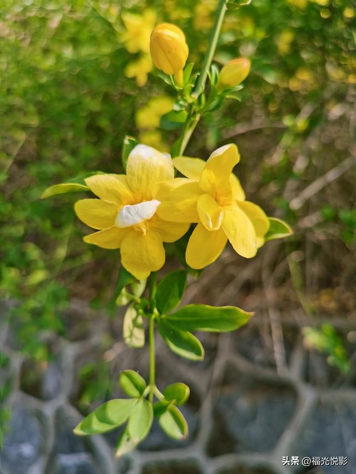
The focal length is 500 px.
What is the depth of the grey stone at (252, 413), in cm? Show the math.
Endpoints: (213, 411), (294, 411)
Actual size ≈ 8.5 cm
Apparent size = 294 − 213 = 81 px
Distance from the camera = focal length × actual size / apparent size = 500 × 8.5 / 81 = 52.5 cm
